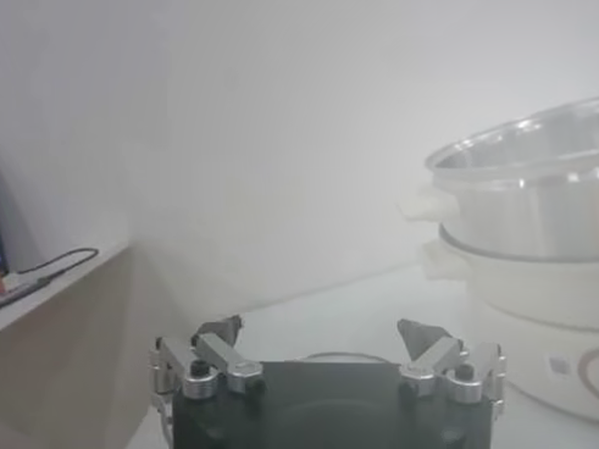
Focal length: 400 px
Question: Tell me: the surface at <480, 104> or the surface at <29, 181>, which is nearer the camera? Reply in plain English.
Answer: It's the surface at <480, 104>.

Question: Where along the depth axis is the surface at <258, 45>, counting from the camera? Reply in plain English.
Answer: It's 66.2 centimeters away.

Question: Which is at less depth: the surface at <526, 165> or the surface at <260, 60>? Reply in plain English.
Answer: It looks like the surface at <526, 165> is nearer.

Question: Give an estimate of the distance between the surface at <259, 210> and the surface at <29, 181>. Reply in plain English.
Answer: It comes to 44.1 centimeters.

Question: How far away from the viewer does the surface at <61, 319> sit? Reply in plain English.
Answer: Roughly 81.8 centimeters.

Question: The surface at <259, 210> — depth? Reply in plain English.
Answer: 72.4 centimeters or so.

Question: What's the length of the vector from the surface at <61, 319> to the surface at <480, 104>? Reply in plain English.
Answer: Looks like 88.5 centimeters.

